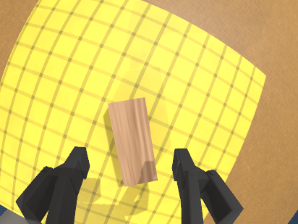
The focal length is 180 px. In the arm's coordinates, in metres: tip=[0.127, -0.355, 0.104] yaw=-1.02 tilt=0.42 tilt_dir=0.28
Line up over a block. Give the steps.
Block: pixel (133, 141)
Where the gripper would land: (127, 142)
Error right in the picture ≈ 0.007 m
Error up in the picture ≈ 0.002 m
Picture right, in the arm's axes = (cos(yaw), sin(yaw)) = (cos(-1.02), sin(-1.02)) = (0.523, -0.852)
Picture up, in the arm's axes = (-sin(yaw), cos(yaw)) = (0.852, 0.523)
Move = error right × picture right + error up × picture up = 0.007 × (0.523, -0.852) + 0.002 × (0.852, 0.523) = (0.005, -0.005) m
New position = tip + move = (0.127, -0.355) + (0.005, -0.005) = (0.132, -0.360) m
Distance to move = √(0.005² + (-0.005)²) = 0.007 m
Lined up before the move (within 0.02 m)? 0.007 < 0.02, so yes
